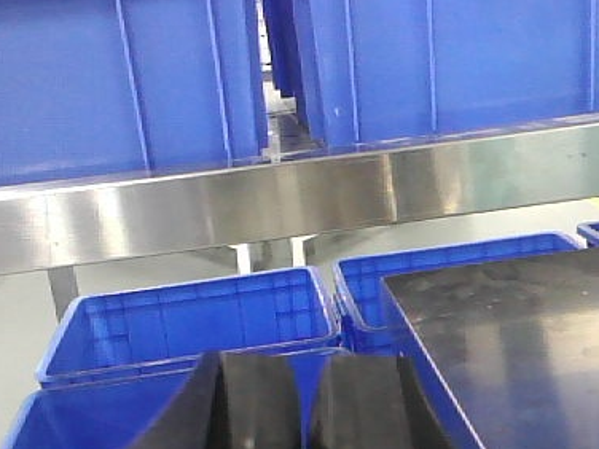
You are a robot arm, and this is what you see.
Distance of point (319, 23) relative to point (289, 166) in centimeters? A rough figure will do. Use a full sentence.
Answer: Point (289, 166) and point (319, 23) sit about 12 centimetres from each other.
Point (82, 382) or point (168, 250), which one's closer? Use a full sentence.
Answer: Of point (168, 250) and point (82, 382), the lower depth value goes to point (168, 250).
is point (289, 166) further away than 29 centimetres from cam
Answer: Yes.
